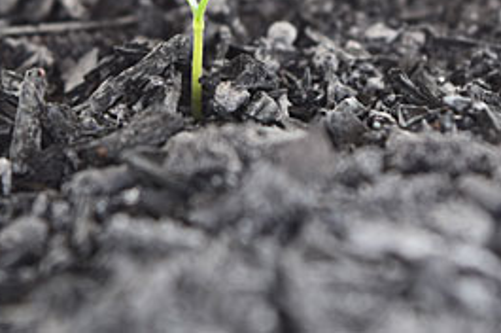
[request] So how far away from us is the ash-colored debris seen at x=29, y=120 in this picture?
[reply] around 178 millimetres
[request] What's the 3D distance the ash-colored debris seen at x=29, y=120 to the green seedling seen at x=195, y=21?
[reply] around 28 millimetres
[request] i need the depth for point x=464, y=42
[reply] around 204 millimetres
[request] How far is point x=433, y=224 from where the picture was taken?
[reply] around 149 millimetres
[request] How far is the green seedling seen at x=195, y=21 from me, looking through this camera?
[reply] around 177 millimetres
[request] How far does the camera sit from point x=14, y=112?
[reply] around 183 millimetres
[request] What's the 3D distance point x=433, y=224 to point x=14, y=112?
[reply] around 66 millimetres
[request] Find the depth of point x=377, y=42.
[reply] around 206 millimetres
